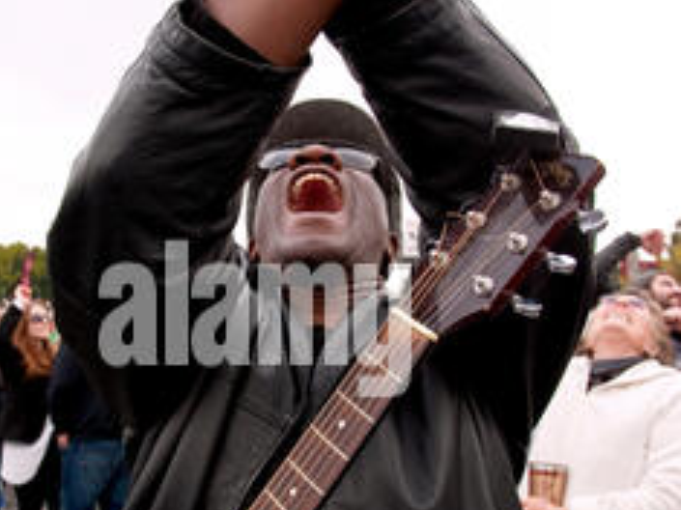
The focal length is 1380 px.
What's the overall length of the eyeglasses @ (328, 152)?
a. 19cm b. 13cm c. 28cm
b
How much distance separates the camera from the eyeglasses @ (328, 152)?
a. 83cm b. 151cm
b
